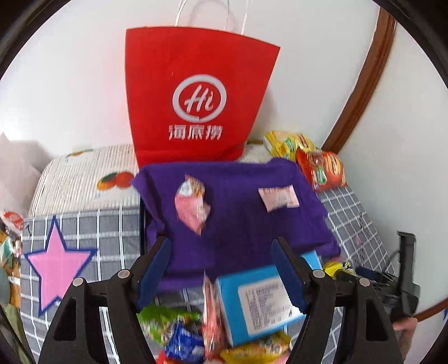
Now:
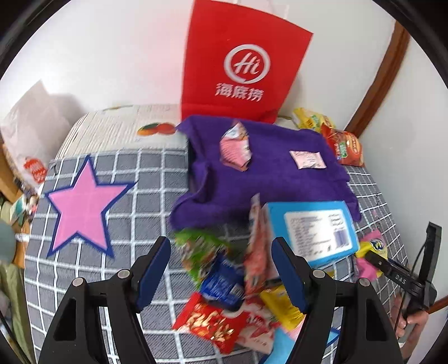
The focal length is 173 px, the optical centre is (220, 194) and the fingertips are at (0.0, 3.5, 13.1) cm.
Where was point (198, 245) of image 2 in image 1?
[153, 324]
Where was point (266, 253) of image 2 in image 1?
[221, 324]
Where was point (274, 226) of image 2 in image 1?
[225, 303]
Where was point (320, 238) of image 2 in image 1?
[279, 306]
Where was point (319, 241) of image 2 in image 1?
[278, 309]
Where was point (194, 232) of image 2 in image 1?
[150, 310]
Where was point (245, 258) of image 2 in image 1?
[202, 326]
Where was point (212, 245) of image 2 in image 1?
[166, 321]
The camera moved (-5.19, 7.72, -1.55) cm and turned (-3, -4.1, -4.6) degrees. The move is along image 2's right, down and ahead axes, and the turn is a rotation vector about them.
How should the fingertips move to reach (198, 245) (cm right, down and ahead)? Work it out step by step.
In image 1: (153, 324)
Lens distortion: too large to triangulate
Depth ≈ 16.5 cm
Right of the camera ≈ -2.2 cm
Down from the camera ≈ 5.1 cm
Offset = (right, down, depth) - fingertips = (-2.2, 5.1, 16.5) - (0.0, 3.5, 13.1) = (-2.2, 1.6, 3.4) cm
Between the fingers? no
